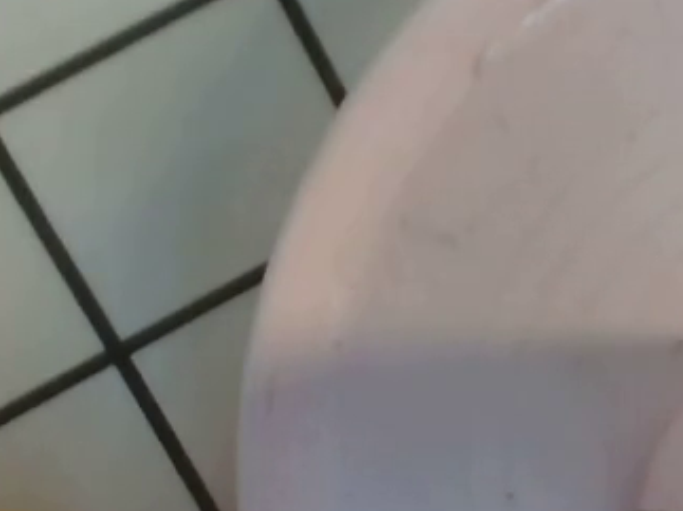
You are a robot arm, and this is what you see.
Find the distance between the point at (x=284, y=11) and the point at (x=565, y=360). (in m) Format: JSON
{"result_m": 0.075}
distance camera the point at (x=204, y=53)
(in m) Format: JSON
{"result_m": 0.215}
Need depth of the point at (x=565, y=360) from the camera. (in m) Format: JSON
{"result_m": 0.213}
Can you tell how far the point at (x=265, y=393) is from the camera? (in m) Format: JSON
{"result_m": 0.202}
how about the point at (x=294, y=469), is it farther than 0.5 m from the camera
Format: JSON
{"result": false}
